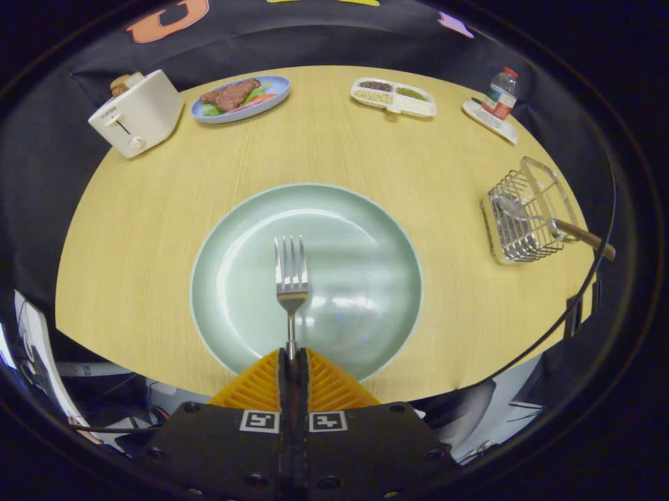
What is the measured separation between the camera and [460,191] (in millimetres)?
248

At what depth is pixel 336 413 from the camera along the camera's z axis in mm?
63

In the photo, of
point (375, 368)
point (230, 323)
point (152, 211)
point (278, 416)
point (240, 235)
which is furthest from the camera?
point (152, 211)

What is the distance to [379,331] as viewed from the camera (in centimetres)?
17.6

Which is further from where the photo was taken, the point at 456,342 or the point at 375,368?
the point at 456,342

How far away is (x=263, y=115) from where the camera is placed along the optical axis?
0.30m

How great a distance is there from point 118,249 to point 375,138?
0.40m

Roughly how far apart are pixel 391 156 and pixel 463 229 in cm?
13.7

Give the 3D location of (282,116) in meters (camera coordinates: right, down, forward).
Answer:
(-0.073, -0.249, 0.293)

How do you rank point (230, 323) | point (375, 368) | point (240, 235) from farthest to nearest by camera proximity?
1. point (240, 235)
2. point (230, 323)
3. point (375, 368)

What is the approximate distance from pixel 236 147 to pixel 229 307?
0.25 meters

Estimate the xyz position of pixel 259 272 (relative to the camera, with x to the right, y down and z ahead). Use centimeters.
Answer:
(-6.6, 2.3, 19.2)

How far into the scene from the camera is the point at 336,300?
18.9 centimetres

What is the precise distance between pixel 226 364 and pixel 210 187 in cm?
22.8

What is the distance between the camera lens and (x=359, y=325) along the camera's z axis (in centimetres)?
18.1

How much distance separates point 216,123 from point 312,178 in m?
0.24

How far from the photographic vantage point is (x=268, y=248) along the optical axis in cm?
20.0

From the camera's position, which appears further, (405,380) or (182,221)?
(182,221)

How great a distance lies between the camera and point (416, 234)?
223mm

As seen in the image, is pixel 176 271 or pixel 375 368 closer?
pixel 375 368

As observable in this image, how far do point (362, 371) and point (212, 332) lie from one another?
13.0 centimetres

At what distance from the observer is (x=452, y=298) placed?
198 millimetres

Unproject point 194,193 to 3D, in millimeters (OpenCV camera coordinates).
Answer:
(-170, -83, 231)
